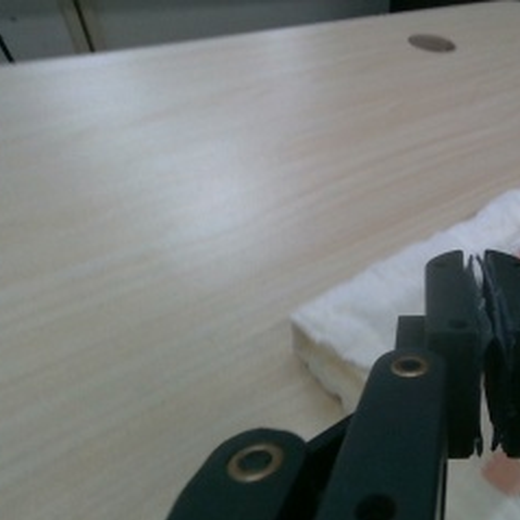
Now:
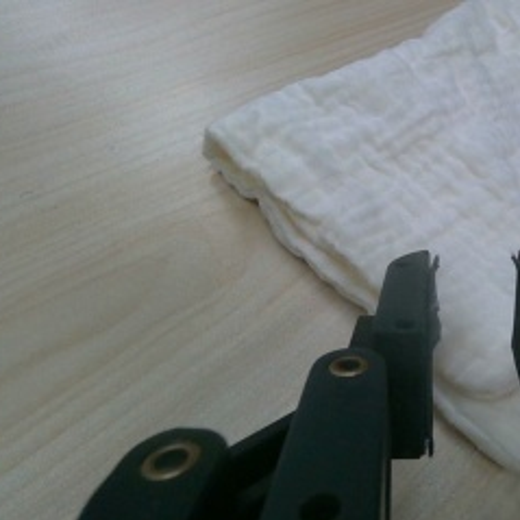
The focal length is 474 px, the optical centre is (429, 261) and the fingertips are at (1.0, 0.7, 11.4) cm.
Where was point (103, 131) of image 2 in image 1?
[204, 324]
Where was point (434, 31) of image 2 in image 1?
[481, 214]
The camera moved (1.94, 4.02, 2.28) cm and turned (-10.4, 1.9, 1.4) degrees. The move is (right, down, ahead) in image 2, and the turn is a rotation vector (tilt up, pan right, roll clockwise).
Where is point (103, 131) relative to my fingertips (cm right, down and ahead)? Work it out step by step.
In image 1: (204, 324)
Lens distortion: small
With the camera's turn undone = (204, 324) rotated by (10.4, -1.9, -1.4) degrees = (187, 244)
Disparity in y = 244 - 131 = 113 px
Pixels from centre = 244 - 261 = -17 px
Depth = (focal length × move down - pixels from centre × move ahead) / disparity = (474 × 4.02 - (-17) × 2.28) / 113 = (1905.48 - (-38.76)) / 113 = 1944.24 / 113 = 17.2 cm
Right of the camera = (x - centre x) × depth / focal length = (103 - 429) × 17.2 / 474 = -11.8 cm
Down from the camera = (y - centre y) × depth / focal length = (131 - 261) × 17.2 / 474 = -4.7 cm
Offset = (right, down, depth) - fingertips = (-11.8, -4.7, 17.2) - (1.0, 0.7, 11.4) = (-12.8, -5.4, 5.8) cm
Between the fingers? no
